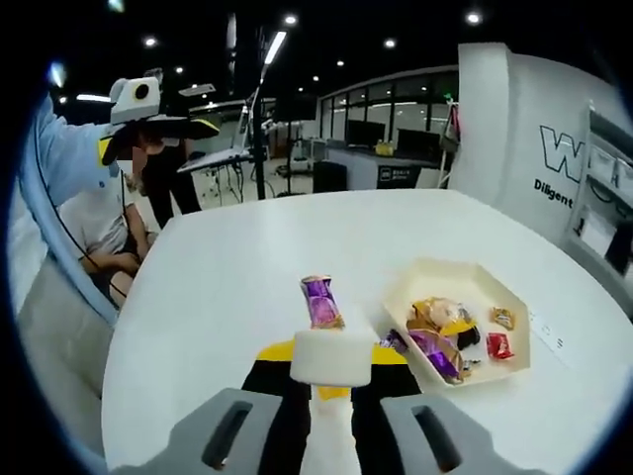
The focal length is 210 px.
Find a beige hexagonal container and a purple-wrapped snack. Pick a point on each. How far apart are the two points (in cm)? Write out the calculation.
Beige hexagonal container: pixel (465, 282), depth ~ 27.6 cm
Purple-wrapped snack: pixel (315, 286), depth ~ 26.0 cm
Difference across the image ~ 23.3 cm
Depth difference = 27.6 - 26.0 = 1.6 cm
Total distance = sqrt(difference across the image**2 + depth difference**2) = sqrt(23.3**2 + 1.6**2) = 23.4 cm
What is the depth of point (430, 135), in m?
2.639
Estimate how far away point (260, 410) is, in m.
0.047
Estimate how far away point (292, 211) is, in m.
0.514
